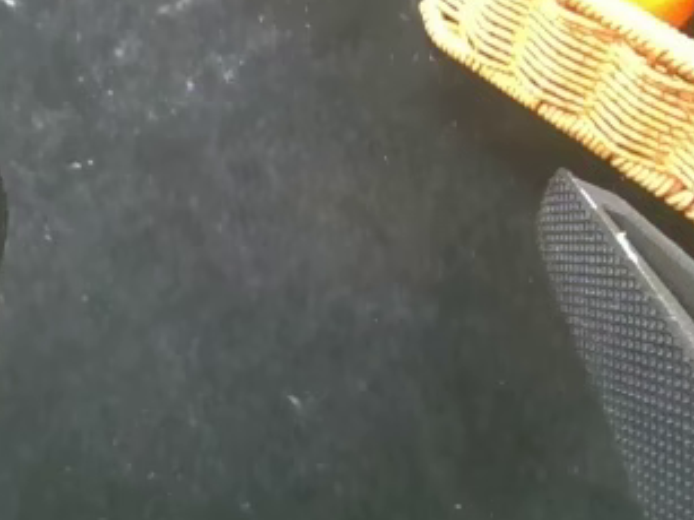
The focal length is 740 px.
Along the camera's viewing axis, the point at (622, 191) is 28.3 cm out.
The camera sees the point at (118, 109) at a depth of 30.1 cm.
In the real scene, the point at (14, 328) and the point at (84, 430) are separated by 5.0 cm, point to point.
Relative to the camera, the point at (84, 430) sits at a depth of 25.2 cm.
Relative to the camera, the point at (668, 188) sits at a depth of 27.9 cm.
Measured from the camera, the point at (14, 328) is 26.6 cm away.
Relative to the camera, the point at (87, 204) sits at a depth of 28.5 cm.
